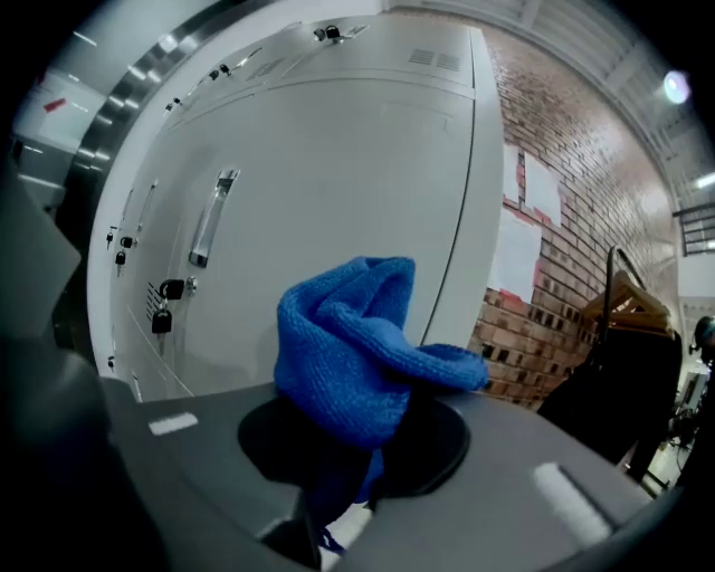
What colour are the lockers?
The lockers are light grey.
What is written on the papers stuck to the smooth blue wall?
The wall is brick, not smooth and blue.
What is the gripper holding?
The gripper is holding a piece of blue knitted fabric.
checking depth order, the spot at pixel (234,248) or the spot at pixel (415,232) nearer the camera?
the spot at pixel (415,232)
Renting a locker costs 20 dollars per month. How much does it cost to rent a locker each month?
Renting a locker costs 20 dollars per month.
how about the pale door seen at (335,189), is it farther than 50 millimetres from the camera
yes
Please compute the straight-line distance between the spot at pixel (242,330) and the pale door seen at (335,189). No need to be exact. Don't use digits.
one hundred thirty-four millimetres
